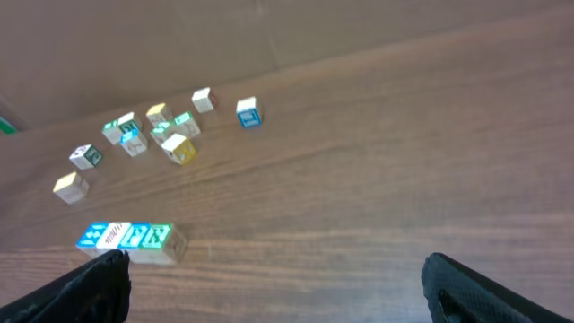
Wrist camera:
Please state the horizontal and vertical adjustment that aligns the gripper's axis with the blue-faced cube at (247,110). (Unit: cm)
Left: 5.5cm and down: 3.9cm
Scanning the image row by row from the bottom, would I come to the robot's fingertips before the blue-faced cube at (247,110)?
Yes
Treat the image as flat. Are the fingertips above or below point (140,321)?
Above
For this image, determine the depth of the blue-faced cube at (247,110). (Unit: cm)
42.4cm
